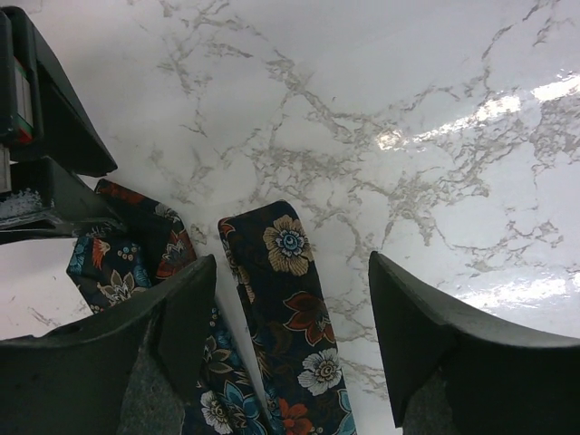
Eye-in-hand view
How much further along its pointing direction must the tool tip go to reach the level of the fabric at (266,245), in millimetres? About 5mm.
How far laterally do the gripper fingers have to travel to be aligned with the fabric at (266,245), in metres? Roughly 0.01m left.
